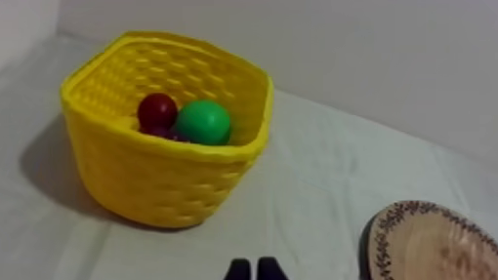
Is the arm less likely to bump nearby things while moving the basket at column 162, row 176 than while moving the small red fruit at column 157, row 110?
no
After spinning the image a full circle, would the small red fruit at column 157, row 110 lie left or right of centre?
left
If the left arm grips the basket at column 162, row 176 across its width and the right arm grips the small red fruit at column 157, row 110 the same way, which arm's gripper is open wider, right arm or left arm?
left arm
